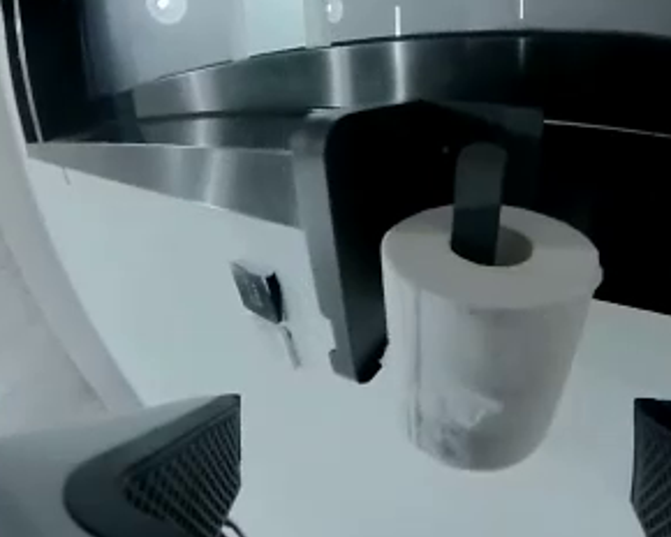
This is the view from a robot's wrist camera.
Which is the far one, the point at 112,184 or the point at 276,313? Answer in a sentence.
For the point at 112,184 versus the point at 276,313, the deeper object is the point at 112,184.

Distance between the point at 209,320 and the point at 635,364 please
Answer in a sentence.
A straight line from the point at 209,320 to the point at 635,364 would be 31.9 inches long.

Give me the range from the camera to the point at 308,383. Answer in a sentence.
The camera sees the point at 308,383 at a depth of 25.0 inches.

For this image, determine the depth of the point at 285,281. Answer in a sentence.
The point at 285,281 sits 20.2 inches from the camera.

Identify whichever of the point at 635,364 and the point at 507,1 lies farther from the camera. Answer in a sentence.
Between the point at 635,364 and the point at 507,1, the object deeper in the scene is the point at 507,1.

